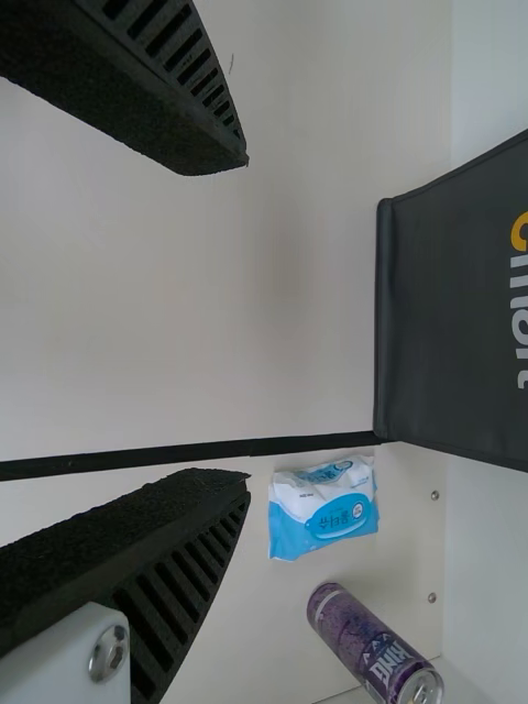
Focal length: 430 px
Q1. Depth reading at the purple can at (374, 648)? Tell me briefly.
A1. 407 mm or so.

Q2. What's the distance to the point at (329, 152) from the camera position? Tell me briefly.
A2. Approximately 509 mm.

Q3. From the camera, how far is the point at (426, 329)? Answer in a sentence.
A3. It's 476 mm away.

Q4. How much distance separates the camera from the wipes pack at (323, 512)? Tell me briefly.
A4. Somewhere near 445 mm.

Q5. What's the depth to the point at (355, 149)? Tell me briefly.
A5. About 525 mm from the camera.

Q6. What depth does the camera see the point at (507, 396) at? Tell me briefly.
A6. Roughly 386 mm from the viewpoint.

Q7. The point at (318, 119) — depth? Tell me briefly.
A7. Roughly 502 mm from the viewpoint.

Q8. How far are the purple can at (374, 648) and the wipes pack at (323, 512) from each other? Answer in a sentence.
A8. I'd say 130 mm.

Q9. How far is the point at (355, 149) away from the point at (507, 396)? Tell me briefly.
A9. 338 mm or so.

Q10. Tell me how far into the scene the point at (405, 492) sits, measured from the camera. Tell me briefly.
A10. Roughly 568 mm.

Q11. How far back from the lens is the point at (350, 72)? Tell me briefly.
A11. Close to 521 mm.

